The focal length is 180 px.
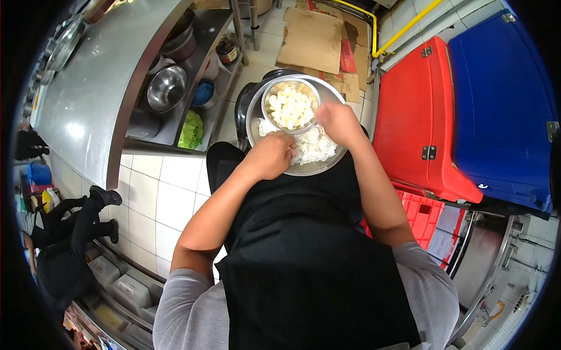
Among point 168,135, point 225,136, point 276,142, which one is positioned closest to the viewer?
point 276,142

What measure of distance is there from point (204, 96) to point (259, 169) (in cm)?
65.1

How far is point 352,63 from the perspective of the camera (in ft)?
3.577

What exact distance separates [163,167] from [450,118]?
4.918 ft

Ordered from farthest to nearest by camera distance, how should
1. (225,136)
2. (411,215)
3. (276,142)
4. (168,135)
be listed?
1. (225,136)
2. (411,215)
3. (168,135)
4. (276,142)

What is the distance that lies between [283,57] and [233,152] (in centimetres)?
77.4

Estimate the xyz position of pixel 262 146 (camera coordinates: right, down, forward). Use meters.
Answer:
(-0.060, -0.057, 0.387)

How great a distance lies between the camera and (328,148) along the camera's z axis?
20.58 inches

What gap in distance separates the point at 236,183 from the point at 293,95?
13.07 inches

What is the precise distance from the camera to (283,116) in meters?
0.521

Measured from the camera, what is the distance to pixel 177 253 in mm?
298

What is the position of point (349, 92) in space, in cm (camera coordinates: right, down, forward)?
(40.7, -54.7, 108.9)

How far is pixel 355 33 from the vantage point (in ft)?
3.468

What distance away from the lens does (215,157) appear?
0.688 m

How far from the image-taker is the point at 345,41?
3.507 ft

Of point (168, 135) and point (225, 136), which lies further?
point (225, 136)

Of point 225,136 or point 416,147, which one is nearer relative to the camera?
point 416,147

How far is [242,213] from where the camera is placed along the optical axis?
1.473 ft

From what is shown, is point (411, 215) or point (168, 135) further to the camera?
point (411, 215)

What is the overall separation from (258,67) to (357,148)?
3.303ft

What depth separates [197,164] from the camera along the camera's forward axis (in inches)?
39.84

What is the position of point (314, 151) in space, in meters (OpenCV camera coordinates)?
(0.077, -0.064, 0.539)

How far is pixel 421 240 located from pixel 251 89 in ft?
3.247
